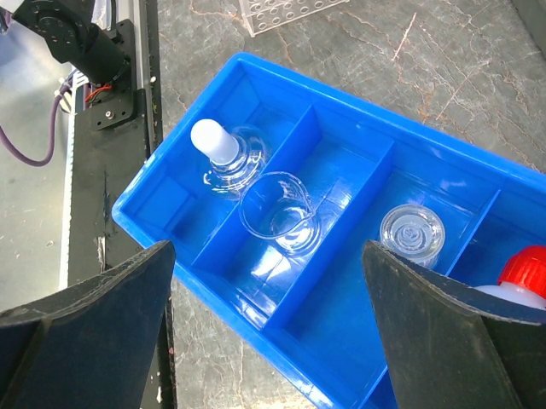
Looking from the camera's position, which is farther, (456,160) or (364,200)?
(364,200)

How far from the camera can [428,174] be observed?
0.275 m

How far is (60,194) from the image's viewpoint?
445mm

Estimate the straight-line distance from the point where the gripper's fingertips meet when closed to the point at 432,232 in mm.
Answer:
116

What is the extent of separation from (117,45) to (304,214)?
1.211ft

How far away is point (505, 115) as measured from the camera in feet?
1.014

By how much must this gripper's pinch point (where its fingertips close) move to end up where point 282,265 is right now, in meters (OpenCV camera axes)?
(0.013, 0.036, 0.169)

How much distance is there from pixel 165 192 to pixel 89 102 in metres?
0.263

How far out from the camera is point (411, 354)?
99 millimetres

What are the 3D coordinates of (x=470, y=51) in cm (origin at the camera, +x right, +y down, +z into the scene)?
(20.6, -15.9, 34.2)

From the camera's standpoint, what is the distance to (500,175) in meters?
0.217

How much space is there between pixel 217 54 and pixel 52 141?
27.5cm

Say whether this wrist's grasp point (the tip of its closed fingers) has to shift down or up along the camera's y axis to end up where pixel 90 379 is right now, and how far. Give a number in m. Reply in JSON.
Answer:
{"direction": "down", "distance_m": 0.022}

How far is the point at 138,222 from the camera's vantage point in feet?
0.982

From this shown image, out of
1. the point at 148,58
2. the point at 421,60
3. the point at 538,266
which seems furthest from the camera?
the point at 148,58

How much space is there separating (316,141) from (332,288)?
14.8 centimetres

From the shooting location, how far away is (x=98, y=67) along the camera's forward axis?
0.446 m

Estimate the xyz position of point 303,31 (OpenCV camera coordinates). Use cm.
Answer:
(4.0, -21.9, 41.8)

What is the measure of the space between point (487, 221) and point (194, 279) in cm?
23.8

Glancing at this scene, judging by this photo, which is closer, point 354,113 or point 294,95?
point 354,113

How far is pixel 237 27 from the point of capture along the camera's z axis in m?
0.457

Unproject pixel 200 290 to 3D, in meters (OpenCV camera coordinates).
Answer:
(-0.053, 0.063, 0.247)

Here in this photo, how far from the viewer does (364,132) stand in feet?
0.926

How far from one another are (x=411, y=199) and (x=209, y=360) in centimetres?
24.0

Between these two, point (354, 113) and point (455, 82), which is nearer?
point (354, 113)

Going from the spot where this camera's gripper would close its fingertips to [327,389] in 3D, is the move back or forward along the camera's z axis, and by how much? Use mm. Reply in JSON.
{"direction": "forward", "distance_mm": 58}

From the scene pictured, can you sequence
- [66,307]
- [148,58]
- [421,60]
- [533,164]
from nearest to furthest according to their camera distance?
[66,307], [533,164], [421,60], [148,58]
